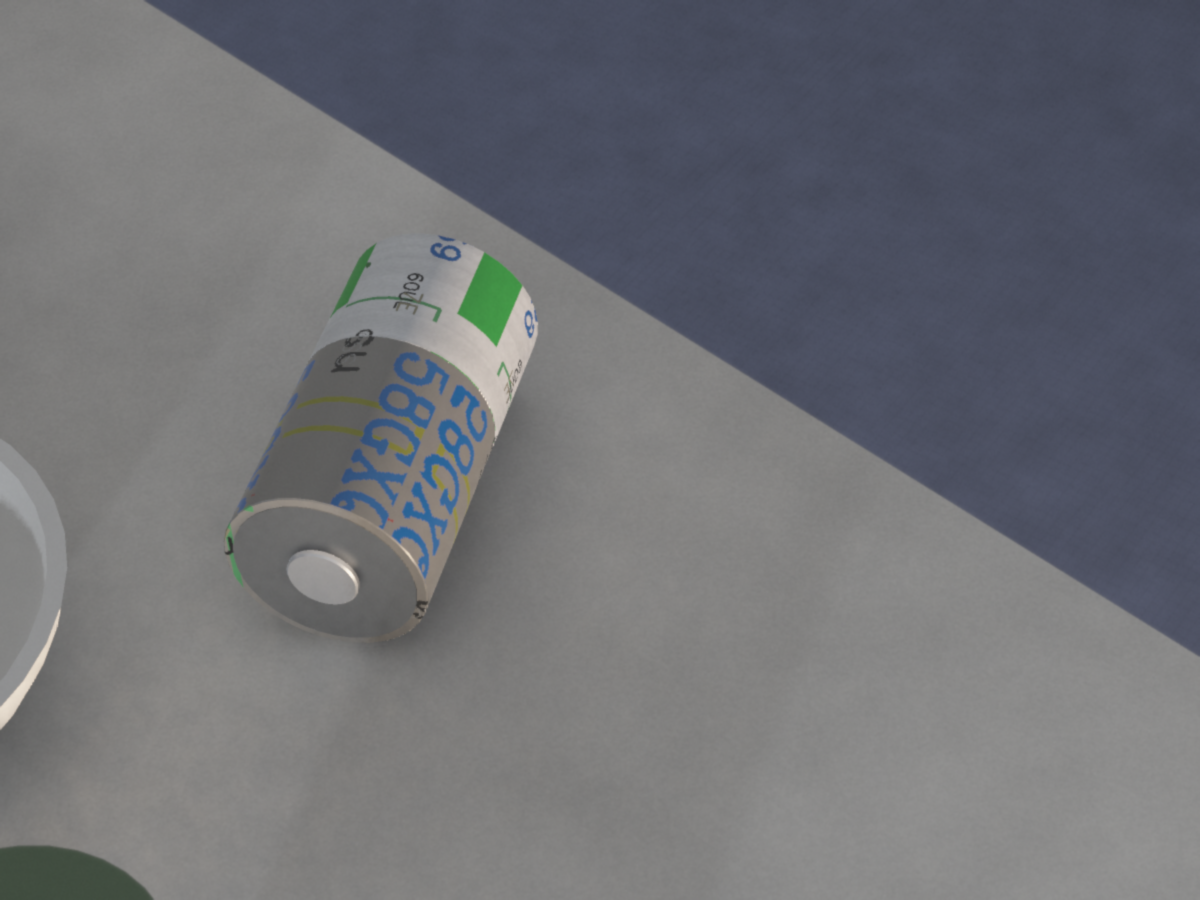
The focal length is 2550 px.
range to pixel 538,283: 458 millimetres
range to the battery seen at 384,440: 389 millimetres
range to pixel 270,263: 464 millimetres
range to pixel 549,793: 382 millimetres
